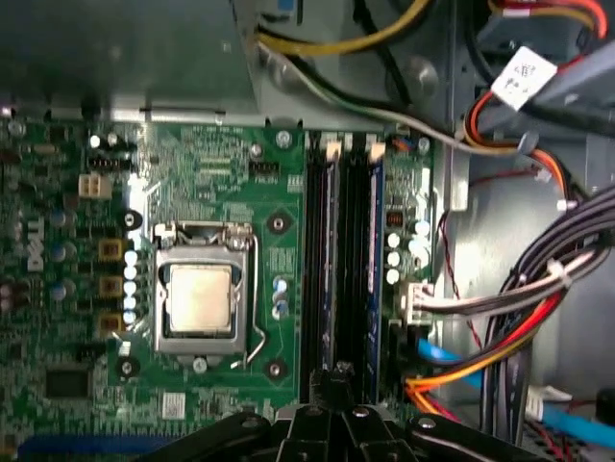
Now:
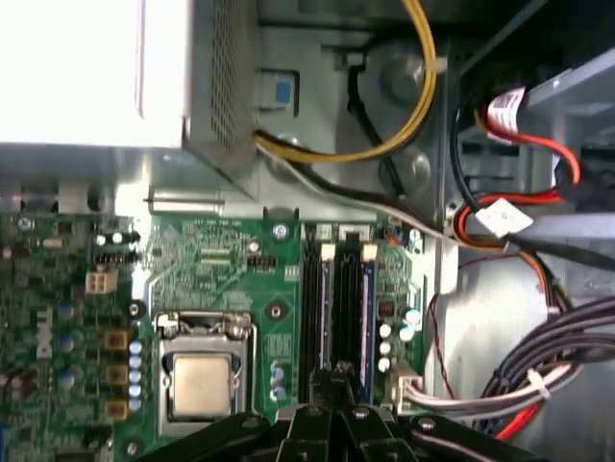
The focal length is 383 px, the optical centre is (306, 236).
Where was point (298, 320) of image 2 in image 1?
[302, 232]
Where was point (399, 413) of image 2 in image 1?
[408, 326]
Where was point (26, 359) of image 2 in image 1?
[16, 272]
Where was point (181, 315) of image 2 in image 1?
[178, 225]
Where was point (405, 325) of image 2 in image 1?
[413, 239]
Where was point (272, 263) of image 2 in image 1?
[275, 172]
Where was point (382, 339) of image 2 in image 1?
[391, 249]
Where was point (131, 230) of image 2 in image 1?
[127, 137]
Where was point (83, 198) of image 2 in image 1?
[77, 108]
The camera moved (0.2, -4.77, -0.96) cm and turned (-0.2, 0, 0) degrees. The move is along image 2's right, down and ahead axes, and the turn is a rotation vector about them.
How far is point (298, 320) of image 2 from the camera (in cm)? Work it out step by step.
Match in image 1: (302, 232)
Lens distortion: small
Without the rotation = (302, 232) rotated by (0.2, 0, 0) degrees = (302, 231)
Shift in y = 231 − 320 = -89 px
Pixels from centre = 231 − 236 = -5 px
Depth = (focal length × move down − pixels from centre × move ahead) ÷ shift = (383 × (-4.77) − (-5) × (-0.96)) ÷ (-89) = (-1826.91 − 4.8) ÷ (-89) = -1831.71 ÷ (-89) = 20.6 cm
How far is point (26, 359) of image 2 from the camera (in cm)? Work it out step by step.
Match in image 1: (16, 272)
Lens distortion: small
Without the rotation = (16, 272) rotated by (0.2, 0, 0) degrees = (16, 271)
Shift in y = 271 − 359 = -88 px
Pixels from centre = 271 − 236 = 35 px
Depth = (focal length × move down − pixels from centre × move ahead) ÷ shift = (383 × (-4.77) − 35 × (-0.96)) ÷ (-88) = (-1826.91 − (-33.6)) ÷ (-88) = -1793.31 ÷ (-88) = 20.4 cm
